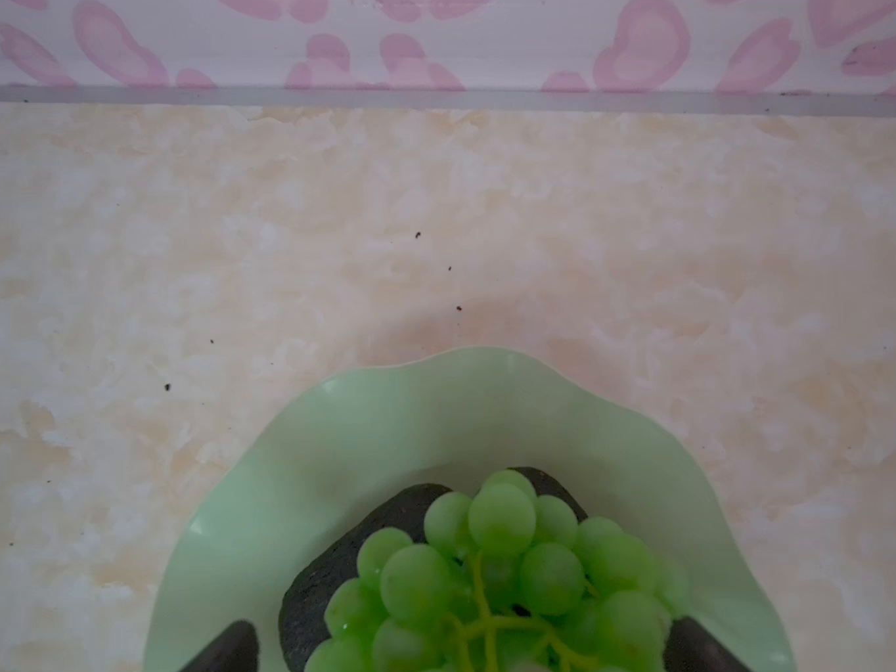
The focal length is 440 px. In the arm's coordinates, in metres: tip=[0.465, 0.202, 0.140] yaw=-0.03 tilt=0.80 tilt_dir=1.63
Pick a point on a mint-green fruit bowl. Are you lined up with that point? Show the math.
Mint-green fruit bowl: pixel (460, 414)
Spot straight below the gripper: (461, 626)
Error right in the picture ~ -0.004 m
Error up in the picture ~ 0.069 m
Picture right, in the arm's axes = (cos(yaw), sin(yaw)) = (cos(-0.03), sin(-0.03)) = (1.000, -0.030)
Picture up, in the arm's axes = (-sin(yaw), cos(yaw)) = (0.030, 1.000)
Move = error right * picture right + error up * picture up = -0.004 * (1.000, -0.030) + 0.069 * (0.030, 1.000) = (-0.002, 0.069) m
New position = tip + move = (0.465, 0.202) + (-0.002, 0.069) = (0.463, 0.271) m
Length of the move = sqrt((-0.002)**2 + 0.069**2) = 0.069 m
Lined up (within 0.02 m)? 0.069 >= 0.02, so no
